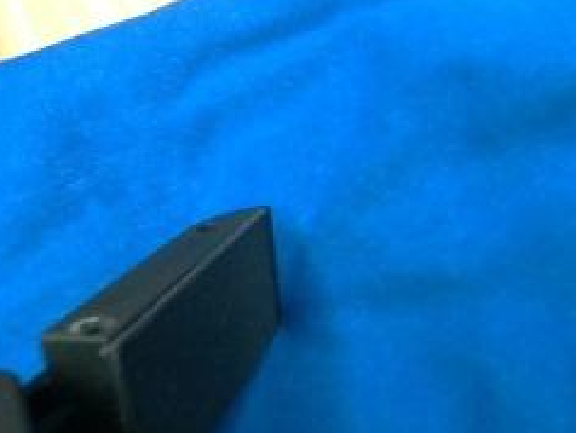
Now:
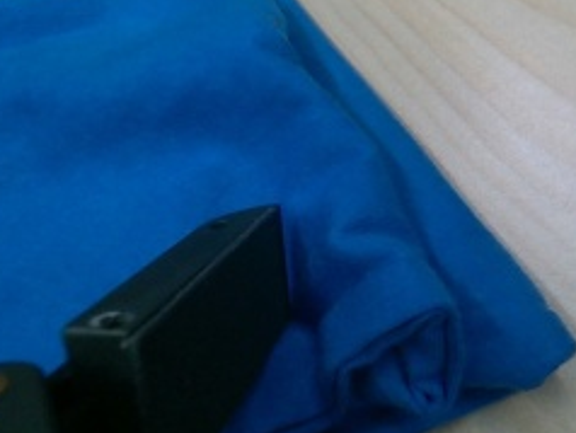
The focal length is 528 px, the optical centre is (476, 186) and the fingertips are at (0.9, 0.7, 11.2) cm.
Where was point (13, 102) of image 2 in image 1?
[413, 65]
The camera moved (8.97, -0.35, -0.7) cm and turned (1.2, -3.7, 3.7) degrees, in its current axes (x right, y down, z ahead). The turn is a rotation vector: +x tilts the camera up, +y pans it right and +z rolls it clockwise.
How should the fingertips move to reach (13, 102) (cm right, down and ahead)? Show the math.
Match in image 1: (413, 65)
Lens distortion: small
With the camera's turn undone = (413, 65) rotated by (-1.2, 3.7, -3.7) degrees = (440, 80)
Shift in x = 440 − 13 = 427 px
Pixels from centre = 440 − 476 = -36 px
Depth = (focal length × move right − pixels from centre × move ahead) ÷ shift = (528 × 8.97 − (-36) × (-0.7)) ÷ 427 = (4736.16 − 25.2) ÷ 427 = 4710.96 ÷ 427 = 11.0 cm
Right of the camera ≈ -9.8 cm
Down from the camera ≈ -1.8 cm
From the fingertips = (right, down, depth) − fingertips = (-9.8, -1.8, 11.0) − (0.9, 0.7, 11.2) = (-10.7, -2.5, -0.2) cm
Between the fingers? no
